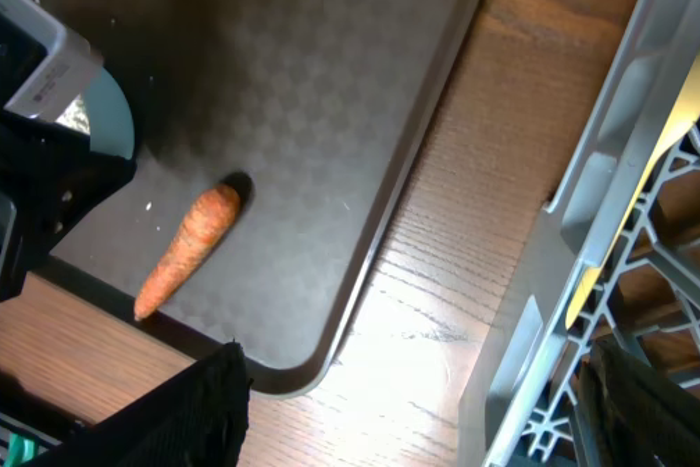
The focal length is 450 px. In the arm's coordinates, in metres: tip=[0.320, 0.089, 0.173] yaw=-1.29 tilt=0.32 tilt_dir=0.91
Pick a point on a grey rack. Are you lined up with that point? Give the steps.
Grey rack: pixel (518, 413)
Spot straight below the gripper: (468, 222)
Gap right in the picture ≈ 0.029 m
Gap up in the picture ≈ -0.059 m
Picture right, in the arm's axes = (cos(yaw), sin(yaw)) = (cos(-1.29), sin(-1.29)) = (0.277, -0.961)
Picture up, in the arm's axes = (-sin(yaw), cos(yaw)) = (0.961, 0.277)
Move = gap right × picture right + gap up × picture up = 0.029 × (0.277, -0.961) + (-0.059) × (0.961, 0.277) = (-0.049, -0.044) m
Target = tip + move = (0.320, 0.089) + (-0.049, -0.044) = (0.271, 0.045) m
Length of the move = √((-0.049)² + (-0.044)²) = 0.066 m
Lined up (within 0.02 m)? 0.066 ≥ 0.02, so no
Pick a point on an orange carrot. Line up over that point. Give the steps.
Orange carrot: pixel (210, 217)
Spot straight below the gripper: (468, 222)
Gap right in the picture ≈ -0.157 m
Gap up in the picture ≈ 0.001 m
Picture right, in the arm's axes = (cos(yaw), sin(yaw)) = (cos(-1.29), sin(-1.29)) = (0.277, -0.961)
Picture up, in the arm's axes = (-sin(yaw), cos(yaw)) = (0.961, 0.277)
Move = gap right × picture right + gap up × picture up = -0.157 × (0.277, -0.961) + 0.001 × (0.961, 0.277) = (-0.043, 0.151) m
Target = tip + move = (0.320, 0.089) + (-0.043, 0.151) = (0.277, 0.240) m
Length of the move = √((-0.043)² + 0.151²) = 0.157 m
Lined up already (within 0.02 m)? 0.157 ≥ 0.02, so no
